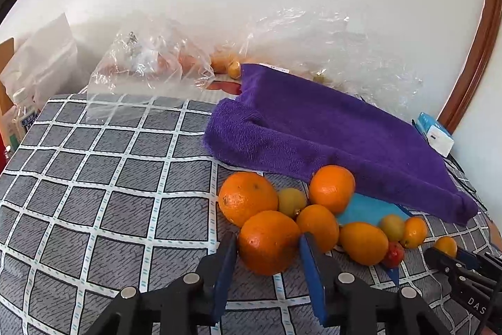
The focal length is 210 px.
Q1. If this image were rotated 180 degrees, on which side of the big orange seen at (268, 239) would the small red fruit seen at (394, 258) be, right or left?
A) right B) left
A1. B

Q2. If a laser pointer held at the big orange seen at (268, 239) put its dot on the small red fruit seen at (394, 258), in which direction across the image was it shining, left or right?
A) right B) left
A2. A

